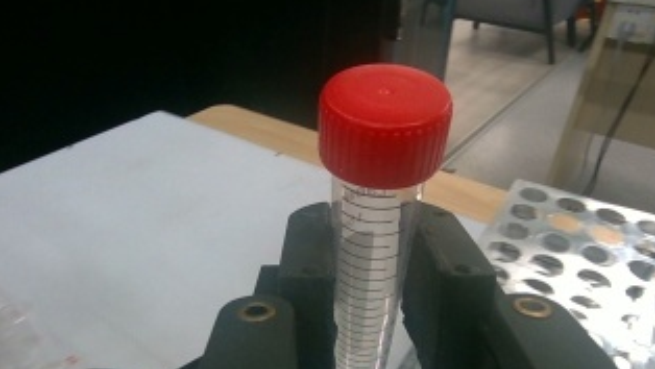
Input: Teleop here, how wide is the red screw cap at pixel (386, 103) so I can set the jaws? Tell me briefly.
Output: 0.7 in, roughly.
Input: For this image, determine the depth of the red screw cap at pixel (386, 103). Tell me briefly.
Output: It's about 2.4 in away.
